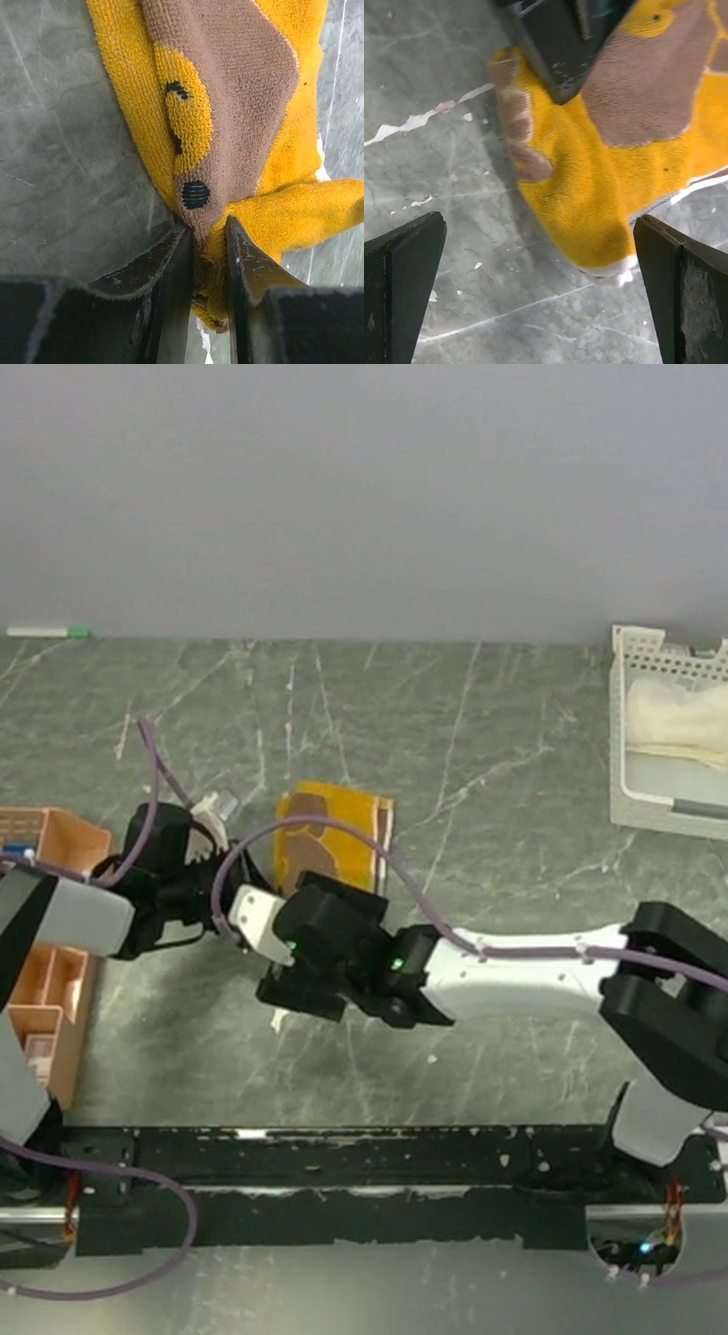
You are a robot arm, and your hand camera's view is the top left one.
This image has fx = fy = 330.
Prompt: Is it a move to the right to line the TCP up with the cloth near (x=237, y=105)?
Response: Yes.

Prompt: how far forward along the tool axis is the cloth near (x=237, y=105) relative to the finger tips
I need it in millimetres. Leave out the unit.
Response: 28

